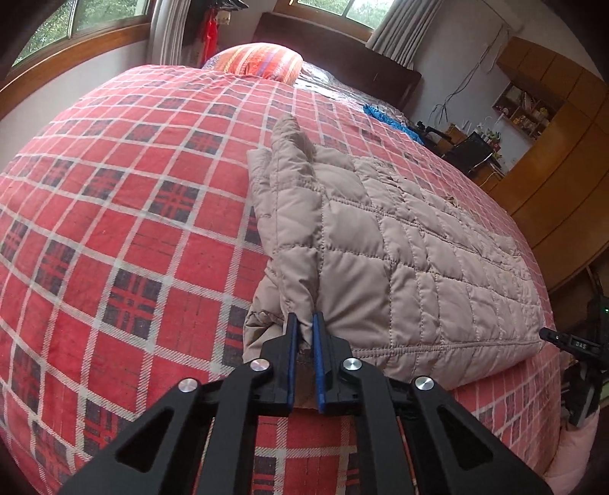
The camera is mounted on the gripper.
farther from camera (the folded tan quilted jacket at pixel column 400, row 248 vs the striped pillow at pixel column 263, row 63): The striped pillow
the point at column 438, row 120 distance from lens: 2171 millimetres
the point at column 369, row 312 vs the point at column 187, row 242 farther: The point at column 187, row 242
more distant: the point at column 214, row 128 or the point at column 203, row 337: The point at column 214, row 128
